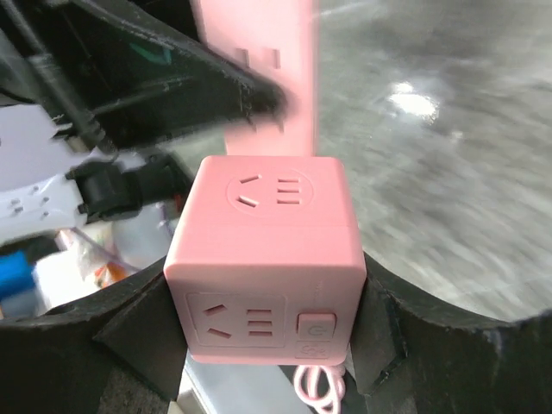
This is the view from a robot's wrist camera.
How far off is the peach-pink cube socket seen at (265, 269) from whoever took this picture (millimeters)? About 94 millimetres
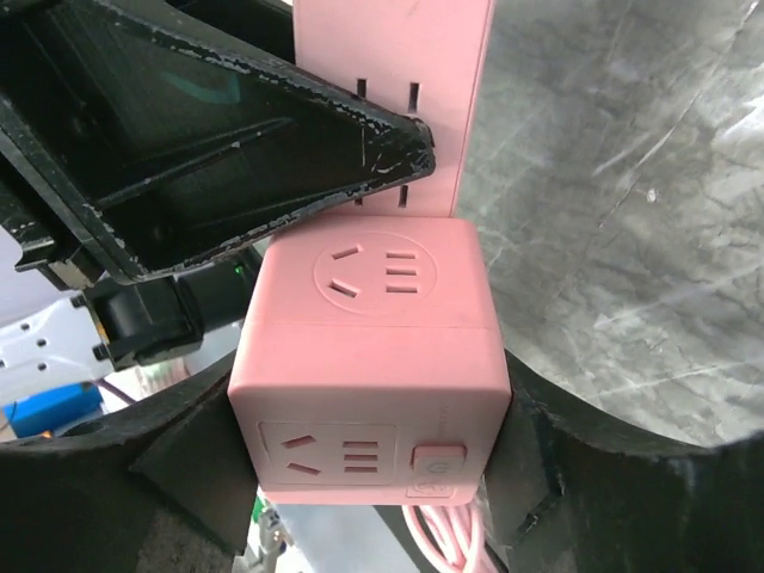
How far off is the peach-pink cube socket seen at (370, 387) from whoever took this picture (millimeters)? About 94 millimetres
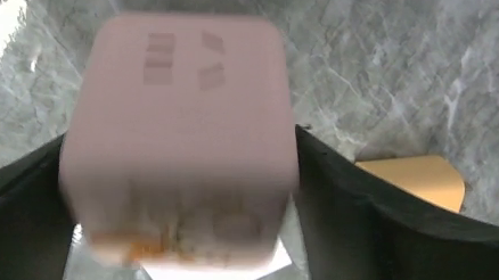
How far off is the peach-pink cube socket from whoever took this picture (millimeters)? About 108 millimetres
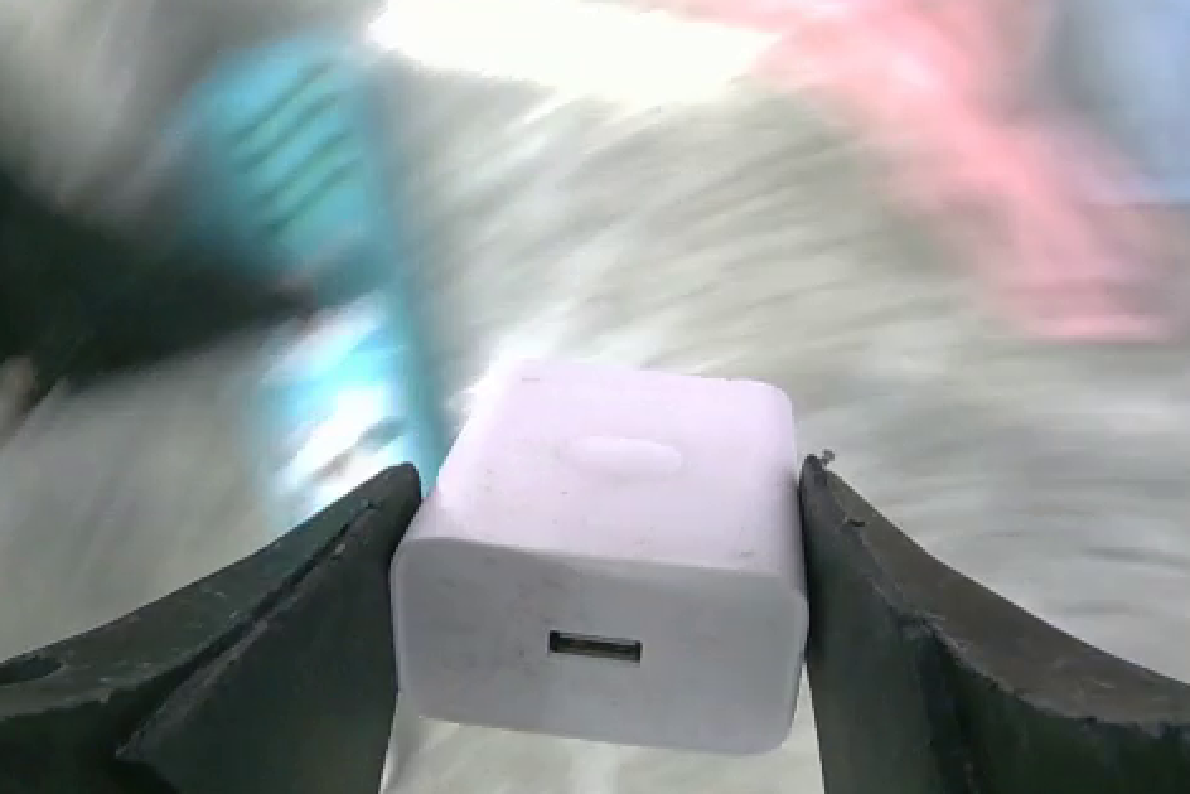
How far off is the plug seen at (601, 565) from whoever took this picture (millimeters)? About 121 millimetres
